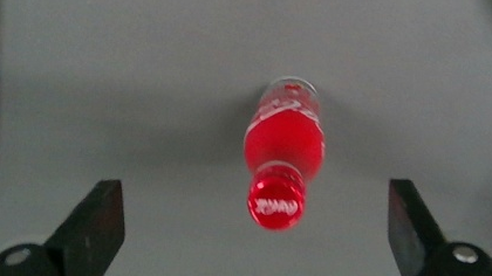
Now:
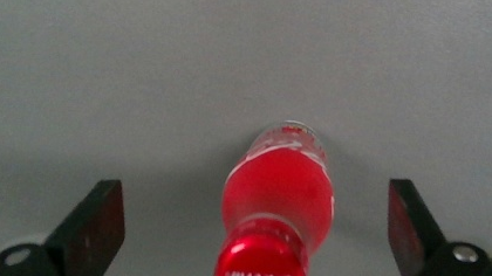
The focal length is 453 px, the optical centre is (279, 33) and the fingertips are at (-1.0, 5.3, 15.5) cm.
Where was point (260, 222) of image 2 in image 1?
[275, 168]
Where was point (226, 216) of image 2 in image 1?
[249, 161]
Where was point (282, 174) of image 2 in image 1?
[288, 131]
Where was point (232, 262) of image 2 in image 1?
[258, 193]
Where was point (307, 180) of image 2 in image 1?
[305, 134]
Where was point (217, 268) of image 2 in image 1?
[248, 196]
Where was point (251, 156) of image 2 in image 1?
[263, 115]
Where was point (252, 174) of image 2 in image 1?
[266, 131]
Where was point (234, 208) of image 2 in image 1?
[255, 156]
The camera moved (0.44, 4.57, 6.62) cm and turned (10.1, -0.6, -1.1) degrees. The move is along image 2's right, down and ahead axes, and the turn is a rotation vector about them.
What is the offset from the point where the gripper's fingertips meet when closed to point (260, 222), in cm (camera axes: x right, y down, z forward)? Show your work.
In image 1: (275, 168)
Lens distortion: small
Corrected for the turn = (275, 168) rotated by (-10.1, 0.6, 1.1) degrees = (276, 261)
Parallax in y = 261 - 222 = 39 px
Pixels from centre = 261 - 33 = 228 px
Depth = (focal length * move down - pixels from centre * move ahead) / parallax = (453 * 4.57 - 228 * 6.62) / 39 = (2070.21 - 1509.36) / 39 = 560.85 / 39 = 14.4 cm
Right of the camera = (x - centre x) * depth / focal length = (260 - 279) * 14.4 / 453 = -0.6 cm
Down from the camera = (y - centre y) * depth / focal length = (222 - 33) * 14.4 / 453 = 6.0 cm
Offset = (right, down, depth) - fingertips = (-0.6, 6.0, 14.4) - (-1.0, 5.3, 15.5) = (0.4, 0.7, -1.1) cm
Between the fingers? yes
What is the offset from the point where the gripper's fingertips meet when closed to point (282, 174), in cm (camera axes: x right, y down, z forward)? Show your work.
In image 1: (288, 131)
Lens distortion: small
Corrected for the turn = (288, 131) rotated by (-10.1, 0.6, 1.1) degrees = (291, 219)
Parallax in y = 219 - 174 = 45 px
Pixels from centre = 219 - 33 = 186 px
Depth = (focal length * move down - pixels from centre * move ahead) / parallax = (453 * 4.57 - 186 * 6.62) / 45 = (2070.21 - 1231.32) / 45 = 838.89 / 45 = 18.6 cm
Right of the camera = (x - centre x) * depth / focal length = (282 - 279) * 18.6 / 453 = 0.1 cm
Down from the camera = (y - centre y) * depth / focal length = (174 - 33) * 18.6 / 453 = 5.8 cm
Offset = (right, down, depth) - fingertips = (0.1, 5.8, 18.6) - (-1.0, 5.3, 15.5) = (1.1, 0.5, 3.1) cm
Between the fingers? no
